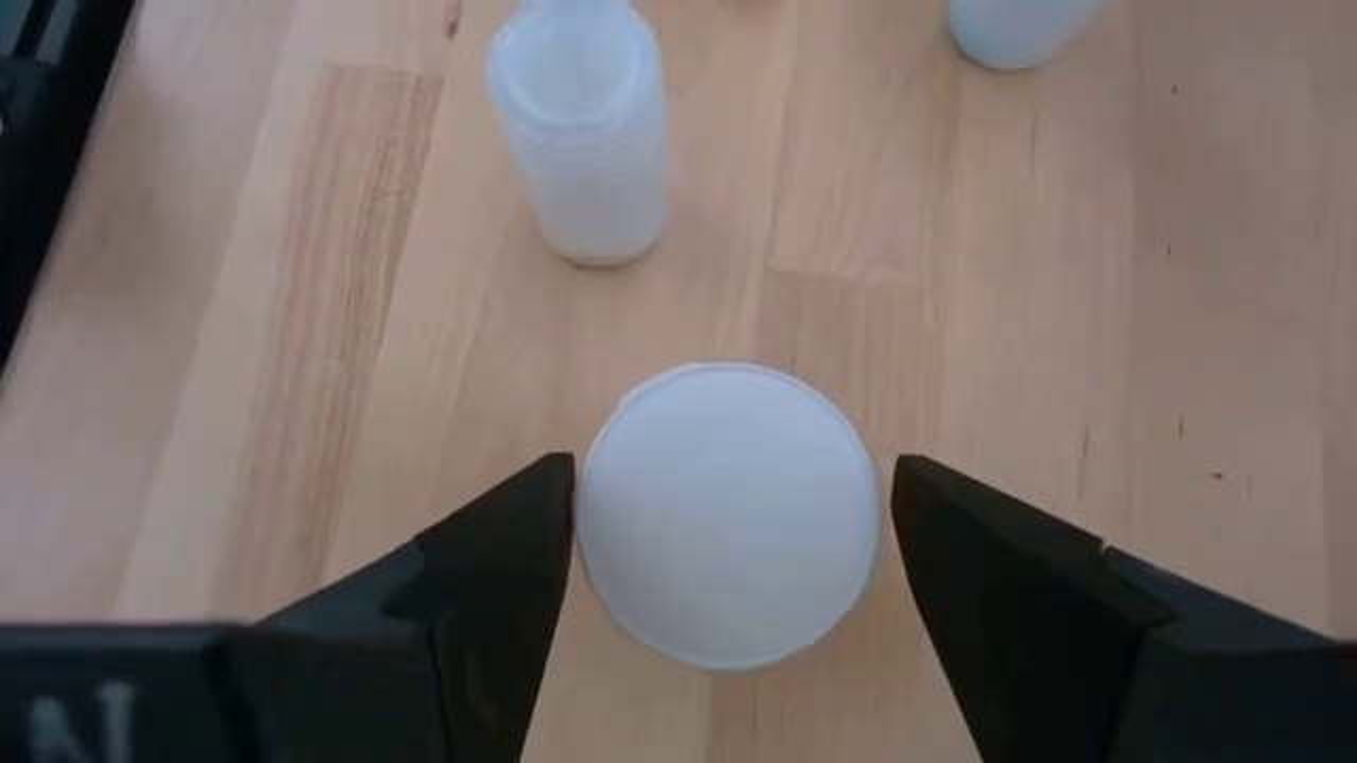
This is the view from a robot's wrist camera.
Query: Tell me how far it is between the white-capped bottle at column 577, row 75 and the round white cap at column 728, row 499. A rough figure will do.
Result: It's about 74 mm.
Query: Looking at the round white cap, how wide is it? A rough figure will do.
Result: roughly 44 mm
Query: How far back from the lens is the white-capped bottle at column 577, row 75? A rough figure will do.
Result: About 116 mm from the camera.
